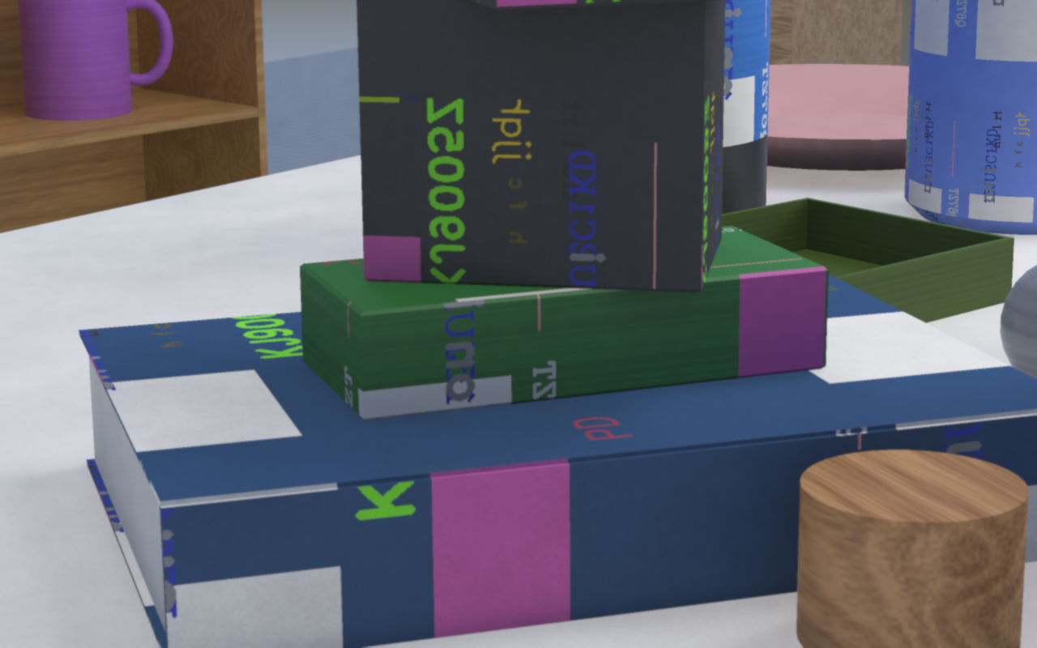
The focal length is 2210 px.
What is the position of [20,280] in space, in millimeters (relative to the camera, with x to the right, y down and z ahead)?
(-169, -15, 752)

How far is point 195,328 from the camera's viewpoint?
549 mm

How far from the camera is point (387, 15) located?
0.475 m

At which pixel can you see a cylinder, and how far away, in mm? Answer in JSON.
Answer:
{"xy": [911, 552], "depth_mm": 417}

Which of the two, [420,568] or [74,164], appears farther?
[74,164]

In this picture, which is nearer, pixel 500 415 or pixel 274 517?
pixel 274 517

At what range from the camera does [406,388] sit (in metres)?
0.473

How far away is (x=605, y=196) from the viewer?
1.564 feet

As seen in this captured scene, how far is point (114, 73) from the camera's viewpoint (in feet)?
5.958

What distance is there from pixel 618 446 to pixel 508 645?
4.7 cm

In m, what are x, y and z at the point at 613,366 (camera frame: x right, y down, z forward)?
(0.021, 0.009, 0.489)

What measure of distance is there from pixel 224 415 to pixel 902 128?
59.7 cm

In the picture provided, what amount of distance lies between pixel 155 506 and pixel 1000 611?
0.169 m

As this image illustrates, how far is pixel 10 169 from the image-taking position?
1894 mm

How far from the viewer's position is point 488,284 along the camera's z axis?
0.487m

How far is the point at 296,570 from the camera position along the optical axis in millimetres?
433

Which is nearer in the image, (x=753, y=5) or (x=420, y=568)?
(x=420, y=568)

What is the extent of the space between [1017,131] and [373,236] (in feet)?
1.232
